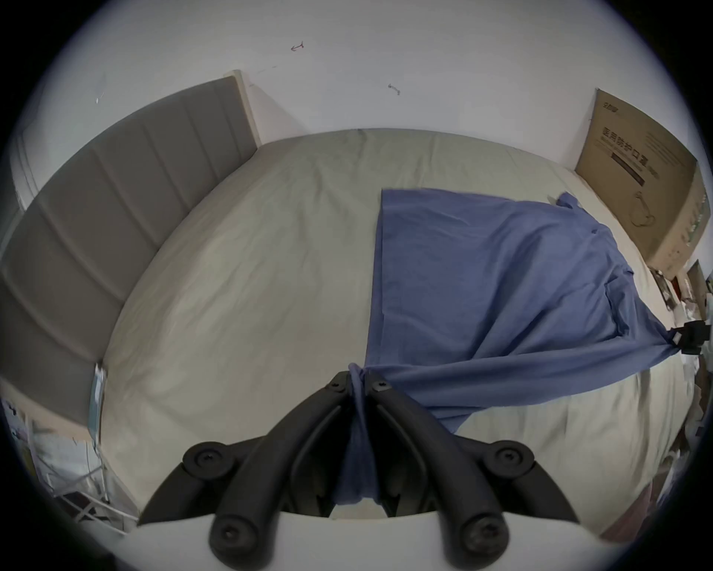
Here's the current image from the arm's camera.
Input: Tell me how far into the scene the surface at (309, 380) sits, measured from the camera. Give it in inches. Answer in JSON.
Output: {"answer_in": 7.3}
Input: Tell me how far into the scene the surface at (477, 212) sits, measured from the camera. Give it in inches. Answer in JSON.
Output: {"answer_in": 11.8}
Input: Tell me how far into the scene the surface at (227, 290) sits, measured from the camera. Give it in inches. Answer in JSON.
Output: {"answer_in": 10.2}
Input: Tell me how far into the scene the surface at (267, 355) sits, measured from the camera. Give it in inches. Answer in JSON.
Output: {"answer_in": 8.0}
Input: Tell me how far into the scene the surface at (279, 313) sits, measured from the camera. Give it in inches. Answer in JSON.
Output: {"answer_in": 9.1}
